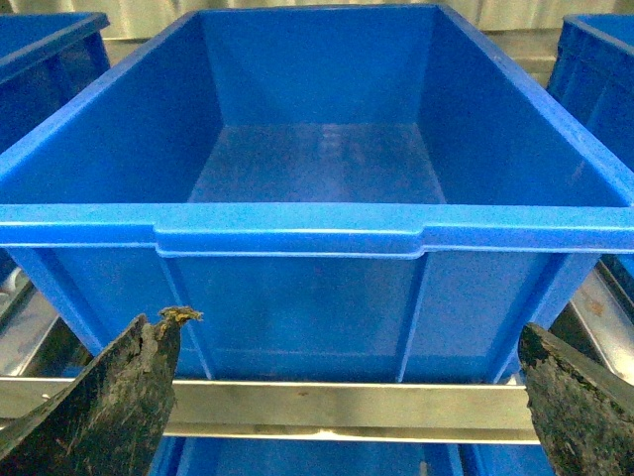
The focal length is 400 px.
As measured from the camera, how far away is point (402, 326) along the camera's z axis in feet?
0.757

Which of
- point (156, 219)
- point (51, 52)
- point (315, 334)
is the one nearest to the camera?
point (156, 219)

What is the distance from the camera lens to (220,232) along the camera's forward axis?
0.165 meters

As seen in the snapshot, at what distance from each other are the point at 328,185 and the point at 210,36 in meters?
0.279

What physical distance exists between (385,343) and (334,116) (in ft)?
1.508

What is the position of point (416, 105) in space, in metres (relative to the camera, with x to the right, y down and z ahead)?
(0.152, -0.209, 0.601)

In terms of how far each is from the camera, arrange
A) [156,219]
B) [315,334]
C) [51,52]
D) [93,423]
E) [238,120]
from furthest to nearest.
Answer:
[238,120]
[51,52]
[315,334]
[156,219]
[93,423]

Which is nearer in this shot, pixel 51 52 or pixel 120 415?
pixel 120 415

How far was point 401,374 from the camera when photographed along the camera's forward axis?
0.855 ft

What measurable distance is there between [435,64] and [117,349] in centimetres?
54.3

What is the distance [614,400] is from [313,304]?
16.0cm

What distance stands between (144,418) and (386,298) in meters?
0.149

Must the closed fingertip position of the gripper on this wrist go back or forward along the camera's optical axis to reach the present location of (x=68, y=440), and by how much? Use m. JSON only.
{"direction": "back", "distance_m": 0.036}

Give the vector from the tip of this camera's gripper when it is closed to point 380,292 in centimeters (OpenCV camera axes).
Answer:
(2.6, 0.4, 10.8)

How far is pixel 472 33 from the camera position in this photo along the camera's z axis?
41.8cm

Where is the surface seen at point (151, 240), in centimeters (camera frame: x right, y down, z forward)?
(-7.4, -0.1, 17.7)

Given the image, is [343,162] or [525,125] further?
[343,162]

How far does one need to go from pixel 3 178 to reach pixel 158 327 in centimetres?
17.9

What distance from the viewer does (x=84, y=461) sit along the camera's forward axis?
0.068m

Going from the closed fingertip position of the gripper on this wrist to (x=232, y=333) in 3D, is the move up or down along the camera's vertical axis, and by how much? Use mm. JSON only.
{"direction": "down", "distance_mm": 34}

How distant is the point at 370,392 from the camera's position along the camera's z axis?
262mm

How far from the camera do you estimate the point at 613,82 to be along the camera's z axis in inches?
18.64

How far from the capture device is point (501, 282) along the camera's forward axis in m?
0.200

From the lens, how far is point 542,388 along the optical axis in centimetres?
8.7

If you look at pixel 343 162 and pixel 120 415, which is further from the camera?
pixel 343 162

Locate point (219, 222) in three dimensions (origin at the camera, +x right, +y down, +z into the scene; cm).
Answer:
(-4.2, -0.8, 16.9)

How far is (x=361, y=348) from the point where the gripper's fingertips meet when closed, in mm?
157
